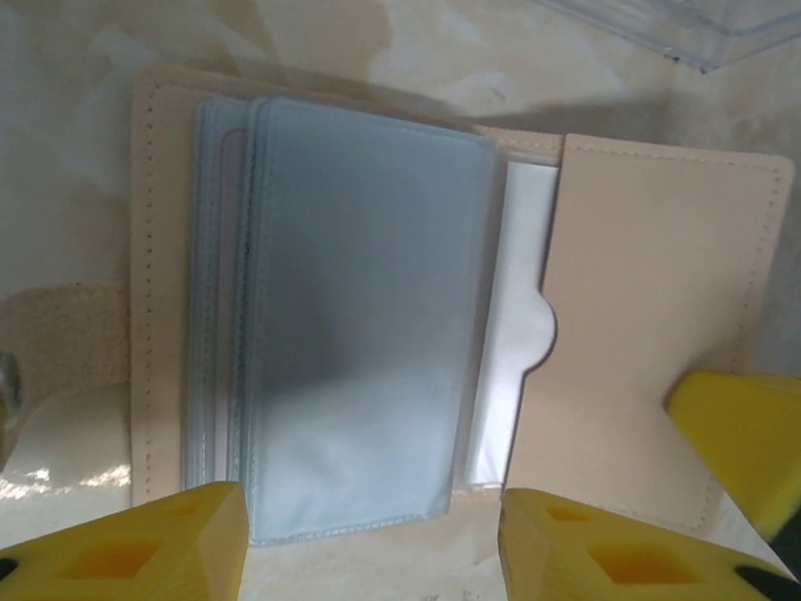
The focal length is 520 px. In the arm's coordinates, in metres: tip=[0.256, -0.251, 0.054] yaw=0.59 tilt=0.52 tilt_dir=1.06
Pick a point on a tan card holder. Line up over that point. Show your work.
Tan card holder: pixel (664, 231)
Where the gripper would land: (320, 450)
Gap right in the image ≈ 0.092 m
Gap up in the image ≈ 0.046 m
Image right, in the arm's axes = (cos(yaw), sin(yaw)) = (cos(0.59), sin(0.59)) = (0.831, 0.556)
Image up, in the arm's axes = (-sin(yaw), cos(yaw)) = (-0.556, 0.831)
Move = gap right * image right + gap up * image up = 0.092 * (0.831, 0.556) + 0.046 * (-0.556, 0.831) = (0.051, 0.089) m
New position = tip + move = (0.256, -0.251) + (0.051, 0.089) = (0.307, -0.162) m
Distance to move = sqrt(0.051^2 + 0.089^2) = 0.103 m
Lined up to begin with (within 0.02 m)? 0.103 >= 0.02, so no
